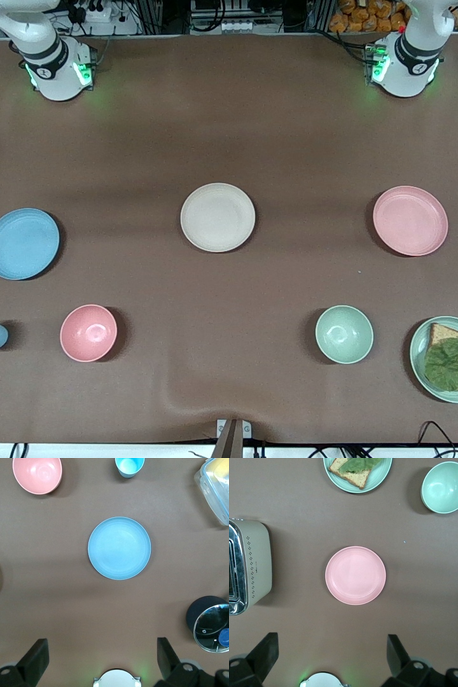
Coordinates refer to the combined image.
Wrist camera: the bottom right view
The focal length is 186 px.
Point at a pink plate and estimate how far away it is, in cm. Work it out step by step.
Pixel: (355, 575)
Edges: (325, 575), (386, 575)
Size in pixels = 386 − 325 = 61 px
Real size ≈ 20.4 cm
Distance from the camera = focal length × real size ÷ size in pixels = 186 × 20.4 ÷ 61 = 62.2 cm
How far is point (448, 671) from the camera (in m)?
0.099
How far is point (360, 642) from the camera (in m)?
0.687
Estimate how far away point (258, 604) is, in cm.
66.6
